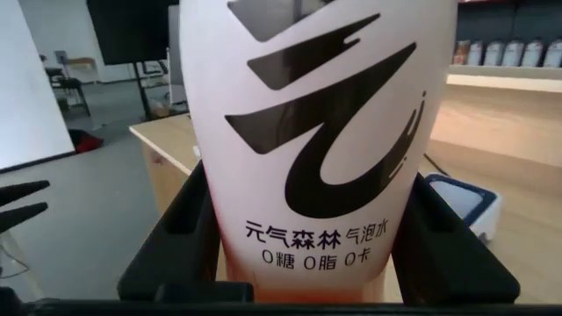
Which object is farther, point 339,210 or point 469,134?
point 469,134

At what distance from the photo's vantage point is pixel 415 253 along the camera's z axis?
79mm

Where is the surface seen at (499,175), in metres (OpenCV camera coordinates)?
(0.375, 0.032, 0.492)

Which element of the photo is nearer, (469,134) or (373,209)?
(373,209)

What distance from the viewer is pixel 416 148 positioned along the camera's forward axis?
0.225 ft

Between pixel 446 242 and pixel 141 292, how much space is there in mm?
74

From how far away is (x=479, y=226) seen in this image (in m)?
0.32

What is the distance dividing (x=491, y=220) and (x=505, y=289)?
341 mm

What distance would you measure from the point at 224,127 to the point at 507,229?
17.89 inches

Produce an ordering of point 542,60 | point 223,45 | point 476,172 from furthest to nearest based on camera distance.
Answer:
point 542,60 > point 476,172 > point 223,45

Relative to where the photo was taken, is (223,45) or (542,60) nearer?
(223,45)

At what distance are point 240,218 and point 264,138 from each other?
2.5 centimetres

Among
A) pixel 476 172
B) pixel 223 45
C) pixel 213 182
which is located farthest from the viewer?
pixel 476 172

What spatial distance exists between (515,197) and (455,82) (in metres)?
0.24

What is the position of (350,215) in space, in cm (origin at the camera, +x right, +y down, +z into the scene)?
(1.7, 1.4, 6.9)

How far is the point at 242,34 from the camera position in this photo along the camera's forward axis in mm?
53

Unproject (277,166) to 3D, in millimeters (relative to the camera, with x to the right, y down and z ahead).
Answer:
(-1, 2, 63)

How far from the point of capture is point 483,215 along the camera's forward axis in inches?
12.55

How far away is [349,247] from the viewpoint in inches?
2.93

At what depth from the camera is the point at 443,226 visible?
0.08m

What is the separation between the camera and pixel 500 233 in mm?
374

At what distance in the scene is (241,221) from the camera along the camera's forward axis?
0.07m
